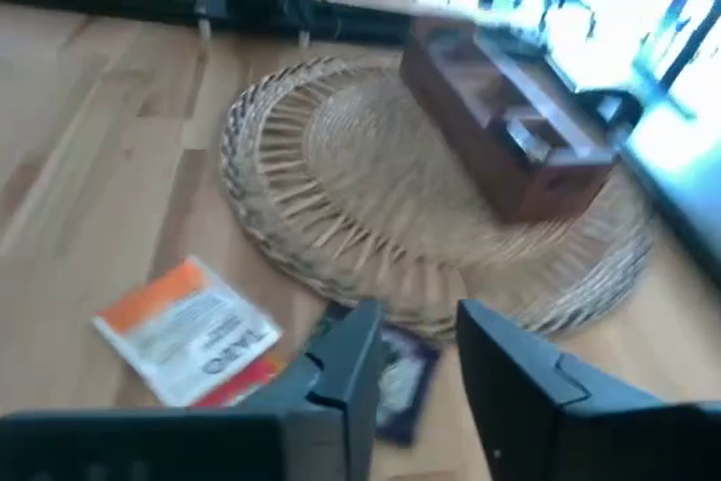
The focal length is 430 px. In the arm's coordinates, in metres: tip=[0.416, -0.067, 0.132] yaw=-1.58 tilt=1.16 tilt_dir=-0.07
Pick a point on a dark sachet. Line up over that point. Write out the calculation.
Dark sachet: pixel (397, 374)
Going straight down, the gripper lands: below the picture
Offset right in the picture ≈ 0.015 m
Offset up in the picture ≈ 0.056 m
Picture right, in the arm's axes = (cos(yaw), sin(yaw)) = (cos(-1.58), sin(-1.58)) = (-0.009, -1.000)
Picture up, in the arm's axes = (-sin(yaw), cos(yaw)) = (1.000, -0.009)
Move = offset right × picture right + offset up × picture up = 0.015 × (-0.009, -1.000) + 0.056 × (1.000, -0.009) = (0.056, -0.016) m
Target = tip + move = (0.416, -0.067) + (0.056, -0.016) = (0.472, -0.083) m
Length of the move = √(0.056² + (-0.016)²) = 0.058 m
Lined up to begin with (within 0.02 m)? 0.058 ≥ 0.02, so no
